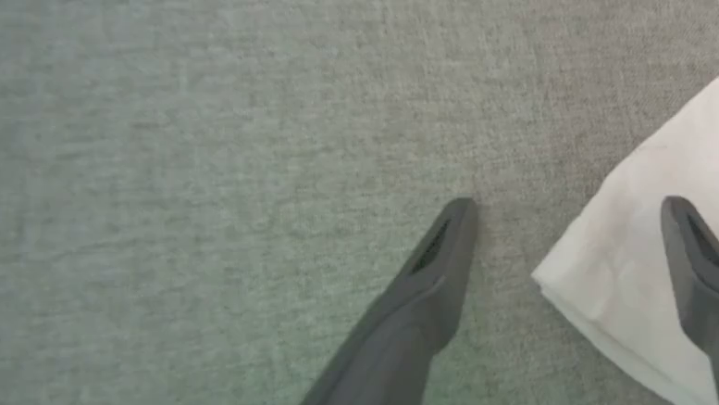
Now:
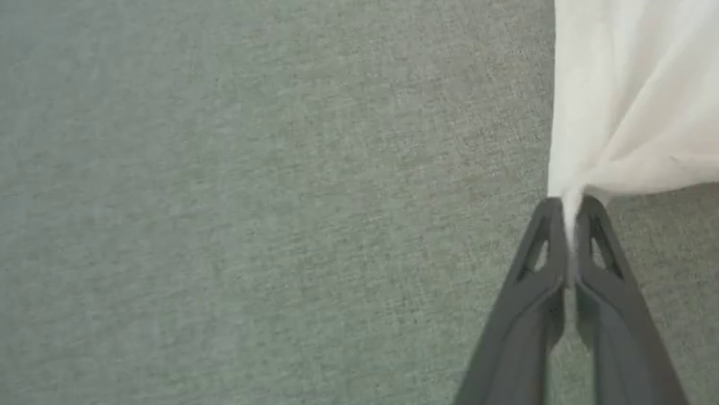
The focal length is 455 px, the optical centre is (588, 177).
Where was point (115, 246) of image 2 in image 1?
out of view
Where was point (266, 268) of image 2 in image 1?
out of view
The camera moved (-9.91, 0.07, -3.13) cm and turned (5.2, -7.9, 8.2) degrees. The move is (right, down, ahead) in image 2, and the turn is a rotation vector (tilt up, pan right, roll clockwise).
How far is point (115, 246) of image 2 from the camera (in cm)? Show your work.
Same point in image 1: out of view, so can't triangulate
Depth by eye ≈ 13.5 cm
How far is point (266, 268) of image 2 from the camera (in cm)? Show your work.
Same point in image 1: out of view, so can't triangulate
Depth by eye ≈ 13.3 cm
